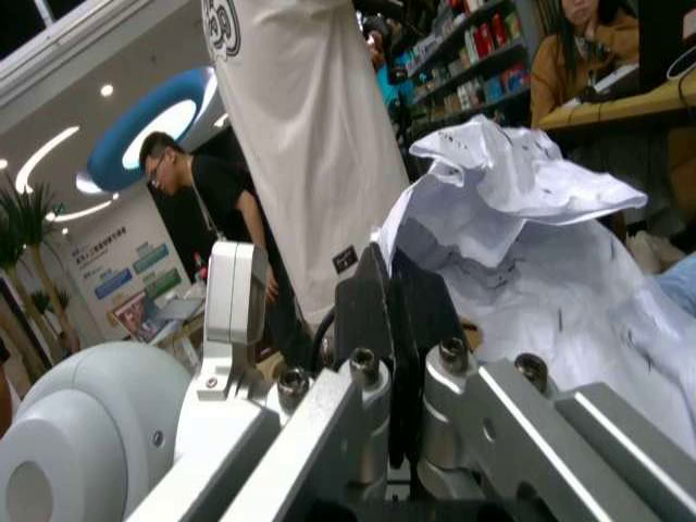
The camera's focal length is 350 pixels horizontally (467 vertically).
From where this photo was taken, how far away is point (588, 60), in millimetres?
1544 millimetres

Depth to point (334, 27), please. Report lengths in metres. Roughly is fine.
0.62 metres

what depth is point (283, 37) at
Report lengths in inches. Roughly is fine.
24 inches

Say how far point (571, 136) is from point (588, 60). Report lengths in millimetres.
347 millimetres

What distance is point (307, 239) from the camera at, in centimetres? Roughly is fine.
68 centimetres

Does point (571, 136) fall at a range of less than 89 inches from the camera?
yes

